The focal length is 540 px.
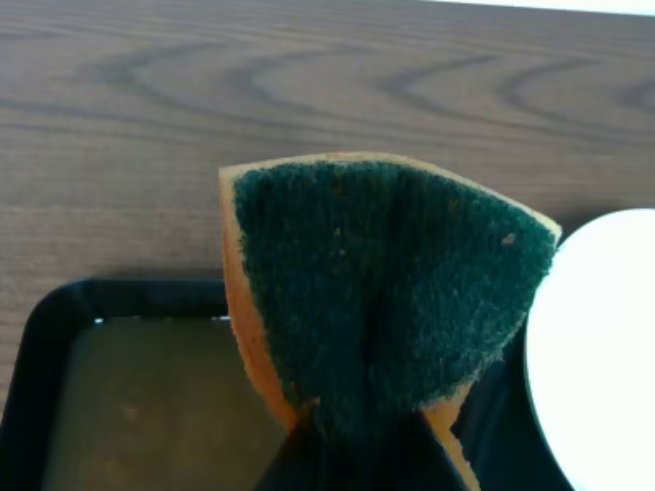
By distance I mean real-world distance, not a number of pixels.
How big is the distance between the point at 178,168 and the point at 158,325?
10.4 centimetres

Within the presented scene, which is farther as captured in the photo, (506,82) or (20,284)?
(506,82)

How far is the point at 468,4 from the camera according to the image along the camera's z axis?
447 millimetres

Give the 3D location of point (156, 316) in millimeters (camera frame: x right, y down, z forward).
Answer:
(-89, 37, 284)

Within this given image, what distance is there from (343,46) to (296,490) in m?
0.387

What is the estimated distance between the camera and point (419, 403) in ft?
0.285

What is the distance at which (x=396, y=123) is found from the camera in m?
0.374

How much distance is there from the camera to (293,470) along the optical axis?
0.218ft

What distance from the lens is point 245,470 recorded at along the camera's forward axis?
25.7 cm

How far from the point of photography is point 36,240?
1.002 feet

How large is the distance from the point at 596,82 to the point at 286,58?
0.252m

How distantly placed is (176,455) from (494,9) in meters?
0.419

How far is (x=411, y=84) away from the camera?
1.293 feet

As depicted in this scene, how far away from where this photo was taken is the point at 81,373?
271 mm

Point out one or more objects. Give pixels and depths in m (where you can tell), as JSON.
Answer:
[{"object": "pan", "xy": [36, 365], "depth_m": 0.249}, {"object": "folded sponge", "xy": [381, 288]}]

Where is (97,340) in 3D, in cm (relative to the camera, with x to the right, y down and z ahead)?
(-11.6, 4.8, 27.9)

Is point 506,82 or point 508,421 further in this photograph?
point 506,82
